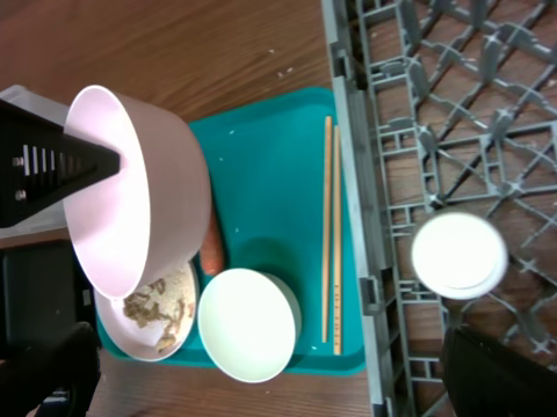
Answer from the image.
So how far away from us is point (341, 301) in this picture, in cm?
approx. 39.5 centimetres
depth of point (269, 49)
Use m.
approx. 0.446 metres
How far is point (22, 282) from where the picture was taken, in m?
approx. 0.652 metres
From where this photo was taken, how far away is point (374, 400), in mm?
approx. 286 millimetres
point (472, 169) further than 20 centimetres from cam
yes
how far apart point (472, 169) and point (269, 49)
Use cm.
approx. 26.4 centimetres
